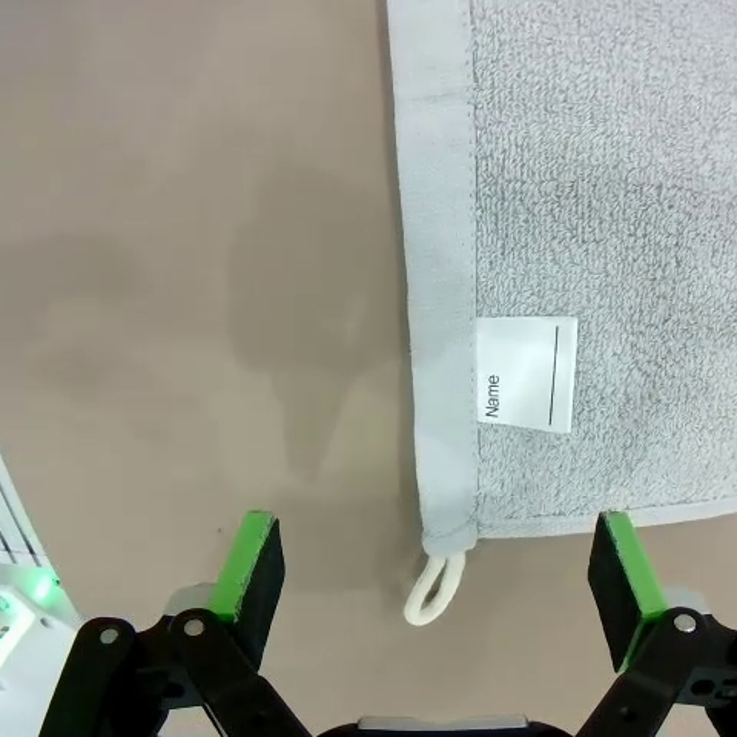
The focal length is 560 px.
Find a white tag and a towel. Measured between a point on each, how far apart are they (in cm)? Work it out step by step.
White tag: pixel (525, 353), depth ≈ 14.7 cm
Towel: pixel (674, 175), depth ≈ 12.7 cm
Offset in the image plane ≈ 5.9 cm
Depth offset = 14.7 − 12.7 = 2.0 cm
Straight-line distance = √(offset in the image plane² + depth offset²) = √(5.9² + 2.0²) = 6.2 cm
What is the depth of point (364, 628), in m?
0.191
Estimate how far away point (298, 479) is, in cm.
16.2
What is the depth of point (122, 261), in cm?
13.3
